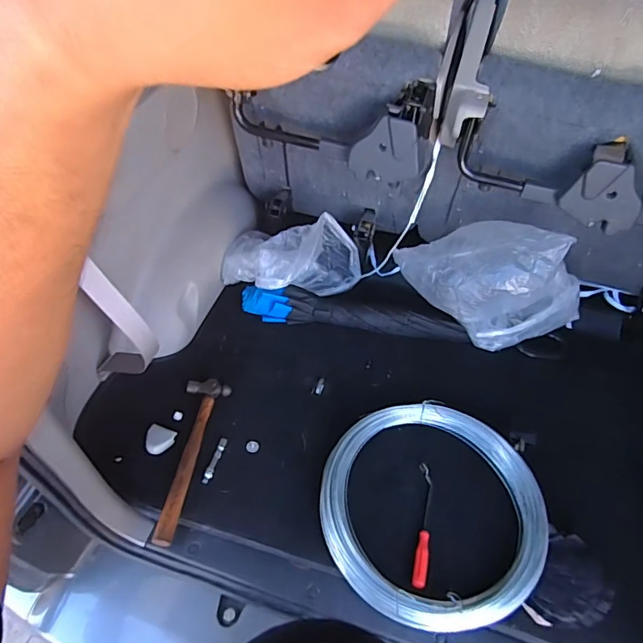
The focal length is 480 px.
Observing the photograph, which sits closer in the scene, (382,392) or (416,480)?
(416,480)

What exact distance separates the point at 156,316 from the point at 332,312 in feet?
1.354

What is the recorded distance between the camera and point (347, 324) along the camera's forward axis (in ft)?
3.872

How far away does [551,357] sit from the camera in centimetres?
117.6

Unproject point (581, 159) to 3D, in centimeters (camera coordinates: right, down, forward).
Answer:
(50.7, -31.5, 93.4)

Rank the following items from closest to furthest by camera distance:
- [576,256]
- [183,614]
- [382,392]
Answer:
1. [382,392]
2. [576,256]
3. [183,614]

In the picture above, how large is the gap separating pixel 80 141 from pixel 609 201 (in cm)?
98.9

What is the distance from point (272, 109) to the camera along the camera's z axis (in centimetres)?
109.1

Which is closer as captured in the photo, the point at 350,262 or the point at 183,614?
the point at 350,262

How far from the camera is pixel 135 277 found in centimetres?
105.2

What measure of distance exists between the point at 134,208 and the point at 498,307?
0.834m

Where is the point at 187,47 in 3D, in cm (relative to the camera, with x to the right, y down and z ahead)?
(-3.1, -6.4, 11.2)

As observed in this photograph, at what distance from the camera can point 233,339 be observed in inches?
45.74

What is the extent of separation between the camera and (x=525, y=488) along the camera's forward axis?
3.051 feet

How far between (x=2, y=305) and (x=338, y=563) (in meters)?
0.820

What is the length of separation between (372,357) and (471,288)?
0.907 ft

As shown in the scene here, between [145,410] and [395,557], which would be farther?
[145,410]

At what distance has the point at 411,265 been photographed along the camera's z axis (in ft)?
3.865

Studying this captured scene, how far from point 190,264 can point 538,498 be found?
2.927 feet

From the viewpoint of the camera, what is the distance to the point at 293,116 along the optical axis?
1077 millimetres

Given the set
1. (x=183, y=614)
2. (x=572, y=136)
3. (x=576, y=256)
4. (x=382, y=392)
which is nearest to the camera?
(x=572, y=136)

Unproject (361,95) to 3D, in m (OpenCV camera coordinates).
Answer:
(0.081, -0.458, 0.970)

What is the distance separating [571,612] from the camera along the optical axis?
2.696 feet
